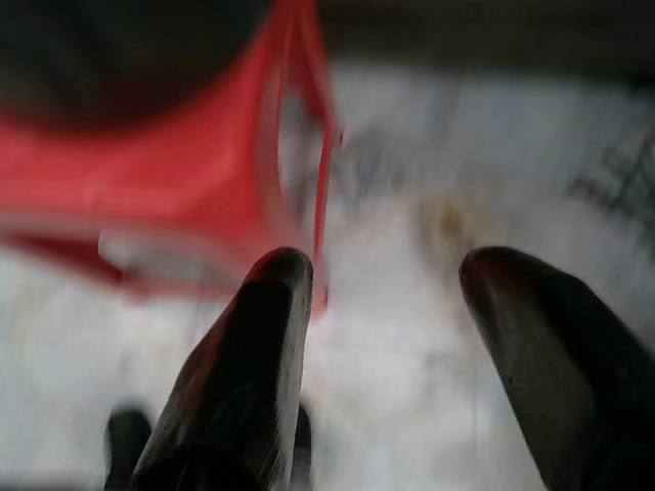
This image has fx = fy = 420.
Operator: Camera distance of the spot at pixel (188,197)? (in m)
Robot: roughly 0.220 metres
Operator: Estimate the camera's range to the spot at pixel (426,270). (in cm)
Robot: roughly 66.7 centimetres
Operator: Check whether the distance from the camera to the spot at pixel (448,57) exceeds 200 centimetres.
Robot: no
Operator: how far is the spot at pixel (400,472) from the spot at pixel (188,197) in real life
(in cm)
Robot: roughly 58.6 centimetres
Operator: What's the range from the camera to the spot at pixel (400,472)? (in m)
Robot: roughly 0.631 metres
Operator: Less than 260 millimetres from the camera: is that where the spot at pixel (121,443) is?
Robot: no
